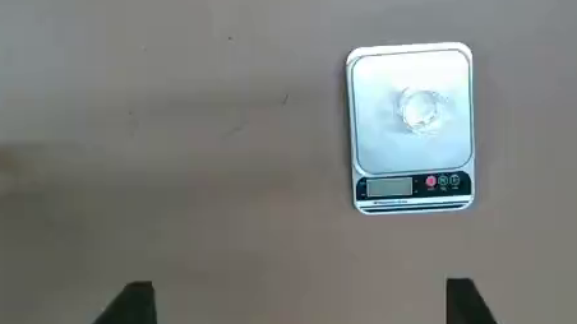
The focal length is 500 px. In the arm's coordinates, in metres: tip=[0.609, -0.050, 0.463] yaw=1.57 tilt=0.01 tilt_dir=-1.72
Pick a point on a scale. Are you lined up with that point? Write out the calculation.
Scale: at (409, 91)
Going straight down, the gripper lands at: (329, 111)
Gap right in the picture ≈ 0.092 m
Gap up in the picture ≈ 0.027 m
Picture right, in the arm's axes = (cos(yaw), sin(yaw)) = (cos(1.57), sin(1.57)) = (0.001, 1.000)
Picture up, in the arm's axes = (-sin(yaw), cos(yaw)) = (-1.000, 0.001)
Move = gap right · picture right + gap up · picture up = 0.092 · (0.001, 1.000) + 0.027 · (-1.000, 0.001) = (-0.027, 0.092) m
Target = tip + move = (0.609, -0.050) + (-0.027, 0.092) = (0.582, 0.042) m
Length of the move = √((-0.027)² + 0.092²) = 0.096 m
Lined up (within 0.02 m)? 0.096 ≥ 0.02, so no
